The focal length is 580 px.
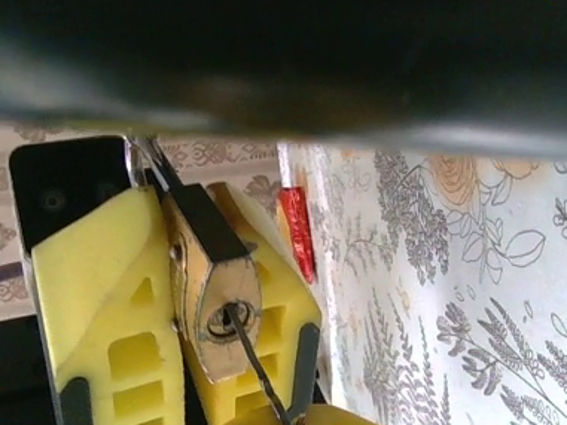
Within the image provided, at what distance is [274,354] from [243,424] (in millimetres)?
51

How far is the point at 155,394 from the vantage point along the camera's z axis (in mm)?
123

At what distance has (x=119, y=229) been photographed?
0.114 meters

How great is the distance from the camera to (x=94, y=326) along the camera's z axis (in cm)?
11.0

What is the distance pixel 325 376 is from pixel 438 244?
367 mm

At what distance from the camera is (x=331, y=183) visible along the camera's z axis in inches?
14.98

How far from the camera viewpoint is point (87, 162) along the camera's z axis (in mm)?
201

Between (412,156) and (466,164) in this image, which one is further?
(412,156)

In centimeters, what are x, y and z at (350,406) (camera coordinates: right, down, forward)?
(4.9, 14.3, 42.5)

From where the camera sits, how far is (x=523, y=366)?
0.152m

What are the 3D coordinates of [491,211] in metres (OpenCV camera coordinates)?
(0.057, 0.000, 0.158)

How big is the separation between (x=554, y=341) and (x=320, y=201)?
0.986 ft

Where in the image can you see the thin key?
(264,379)

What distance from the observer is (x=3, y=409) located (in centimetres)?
15.8

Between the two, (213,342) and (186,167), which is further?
(186,167)

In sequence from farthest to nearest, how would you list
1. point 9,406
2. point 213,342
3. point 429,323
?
point 429,323, point 9,406, point 213,342

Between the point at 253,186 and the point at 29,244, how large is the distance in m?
0.576

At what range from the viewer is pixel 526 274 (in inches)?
5.65
